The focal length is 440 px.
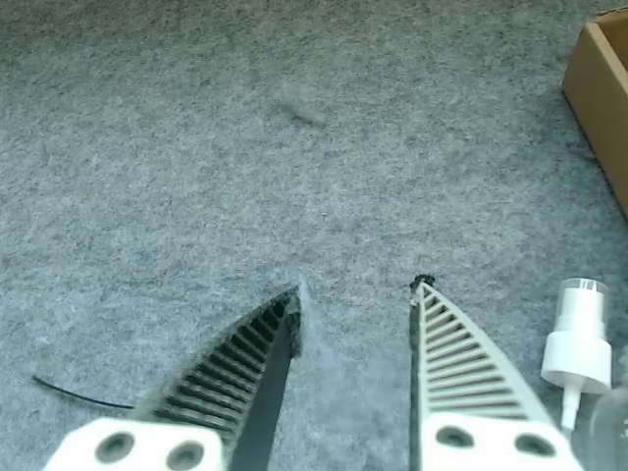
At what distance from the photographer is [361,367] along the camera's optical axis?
19.1 centimetres

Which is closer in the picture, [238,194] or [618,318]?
[618,318]

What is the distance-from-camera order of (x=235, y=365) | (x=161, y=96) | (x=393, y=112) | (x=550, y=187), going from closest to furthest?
(x=235, y=365) → (x=550, y=187) → (x=393, y=112) → (x=161, y=96)

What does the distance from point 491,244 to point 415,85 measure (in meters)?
0.106

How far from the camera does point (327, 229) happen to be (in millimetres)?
223

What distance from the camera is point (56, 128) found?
28.4 cm

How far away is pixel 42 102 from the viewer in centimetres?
29.7

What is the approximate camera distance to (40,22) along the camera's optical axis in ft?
1.108

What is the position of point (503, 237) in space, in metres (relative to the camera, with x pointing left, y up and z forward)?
(-0.089, -0.001, 0.207)

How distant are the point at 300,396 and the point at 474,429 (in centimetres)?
12.5

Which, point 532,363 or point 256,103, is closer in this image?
point 532,363

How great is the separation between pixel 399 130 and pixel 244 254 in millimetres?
108

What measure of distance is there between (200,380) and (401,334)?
0.119 meters

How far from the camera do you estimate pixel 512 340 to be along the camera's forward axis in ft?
0.614

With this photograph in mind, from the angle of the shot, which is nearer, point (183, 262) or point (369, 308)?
point (369, 308)

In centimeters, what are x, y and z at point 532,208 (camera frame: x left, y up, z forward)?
(-10.4, 1.3, 21.2)

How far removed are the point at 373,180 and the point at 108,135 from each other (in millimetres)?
166

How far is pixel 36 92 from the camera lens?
0.302 m

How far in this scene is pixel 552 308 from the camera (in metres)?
0.191

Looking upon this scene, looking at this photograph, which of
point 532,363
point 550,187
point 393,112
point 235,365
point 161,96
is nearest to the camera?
point 235,365

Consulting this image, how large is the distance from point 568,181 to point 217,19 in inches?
9.62

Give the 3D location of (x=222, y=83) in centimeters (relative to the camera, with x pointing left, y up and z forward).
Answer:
(5.7, 9.5, 28.0)

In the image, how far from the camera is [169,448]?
0.071m
